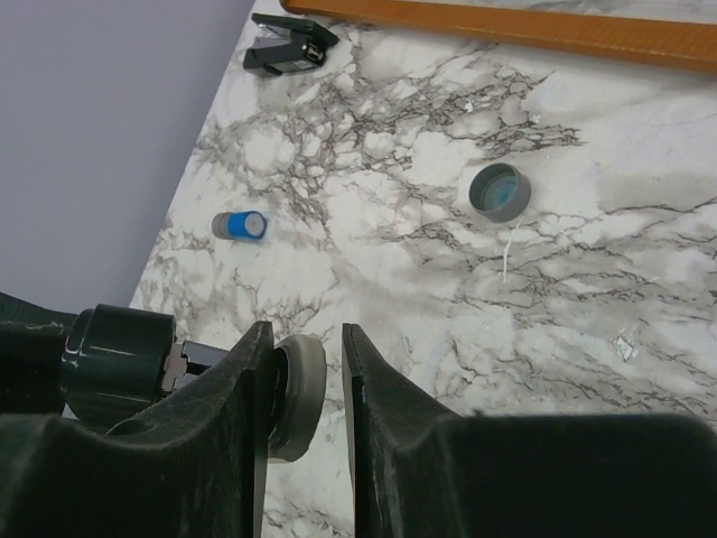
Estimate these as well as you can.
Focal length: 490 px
- Estimate how far the black round stub at <500, 189> sits to the left or right of the gripper tips. Give it in centimetres. Tell me briefly.
- For the black round stub at <500, 189>: 10.9cm to the right.
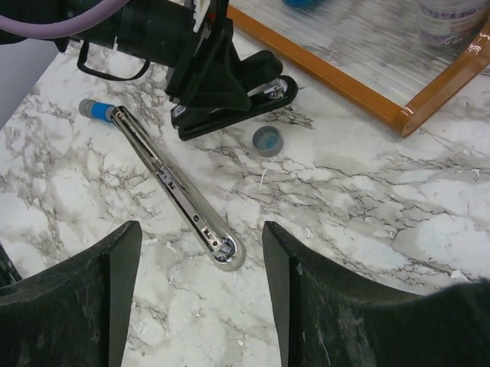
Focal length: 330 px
- Estimate how far the small jar at <452, 19> sits to the left or right of the gripper tips. Give it in centimetres. Tell me briefly.
- For the small jar at <452, 19>: 21.2cm to the right.
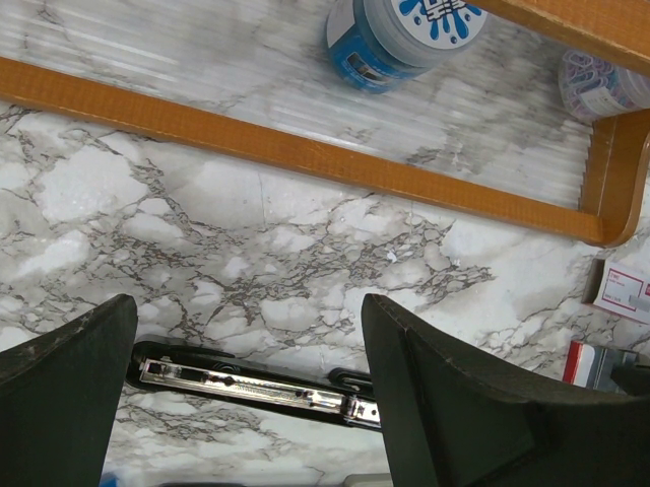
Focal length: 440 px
- Estimate how far the box at <622, 293> sits to the left or right of the gripper tips. Give it in centimetres. Tell me briefly.
- For the box at <622, 293>: 29.8cm to the right.
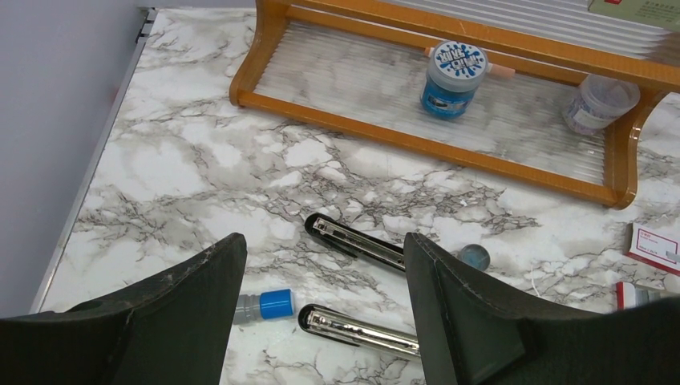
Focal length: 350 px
- Estimate how far the blue-lidded jar sits to the left or right of the gripper tips. Give it in centimetres. Tell me briefly.
- For the blue-lidded jar: 14.2cm to the right.
